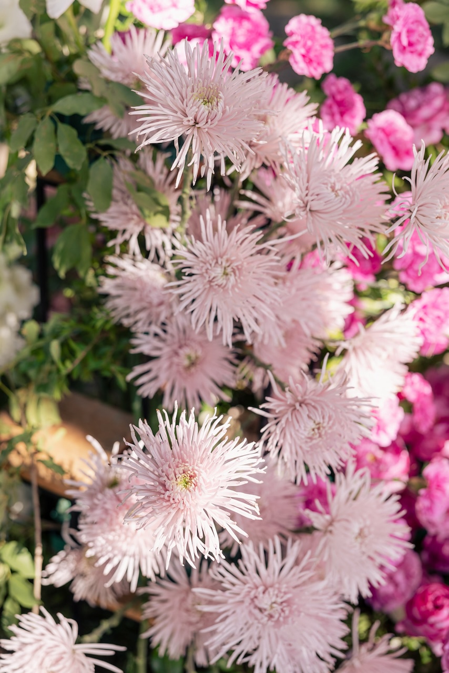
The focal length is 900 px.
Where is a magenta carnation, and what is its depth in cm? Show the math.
Location: (309, 46)
Edges: (299, 14), (319, 78)
Span in the image = sqrt((319 - 299)^2 + (78 - 14)^2) = 67 px
True span ≈ 5.4 cm
Distance = focal length * true span / span in the image = 900 * 5.4 / 67 = 72.5 cm
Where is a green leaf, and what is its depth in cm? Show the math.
Location: (45, 145)
Edges: (44, 174), (46, 117)
Span in the image = sqrt((46 - 44)^2 + (174 - 117)^2) = 57 px
True span ≈ 4.4 cm
Distance = focal length * true span / span in the image = 900 * 4.4 / 57 = 69.5 cm
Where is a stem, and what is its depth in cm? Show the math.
Location: (36, 535)
Edges: (33, 451), (38, 613)
Span in the image = sqrt((38 - 33)^2 + (613 - 451)^2) = 162 px
True span ≈ 14.4 cm
Distance = focal length * true span / span in the image = 900 * 14.4 / 162 = 80.0 cm
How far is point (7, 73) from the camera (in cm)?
76.3
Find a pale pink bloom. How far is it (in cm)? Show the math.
Location: (190, 483)
Edges: (184, 411), (193, 564)
Span in the image = sqrt((193 - 184)^2 + (564 - 411)^2) = 153 px
True span ≈ 9.9 cm
Distance = focal length * true span / span in the image = 900 * 9.9 / 153 = 58.2 cm
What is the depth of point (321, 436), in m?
0.645
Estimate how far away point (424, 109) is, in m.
0.909
